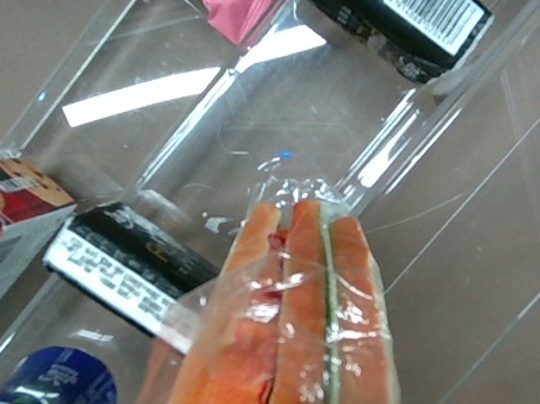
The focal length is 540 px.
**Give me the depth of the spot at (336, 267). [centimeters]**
15.6 centimeters.

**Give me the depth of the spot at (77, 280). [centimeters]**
21.1 centimeters.

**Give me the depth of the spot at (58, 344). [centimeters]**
35.6 centimeters.

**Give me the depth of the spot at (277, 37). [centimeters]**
33.8 centimeters.

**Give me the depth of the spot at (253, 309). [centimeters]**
14.0 centimeters.

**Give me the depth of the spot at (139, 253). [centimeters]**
21.5 centimeters.

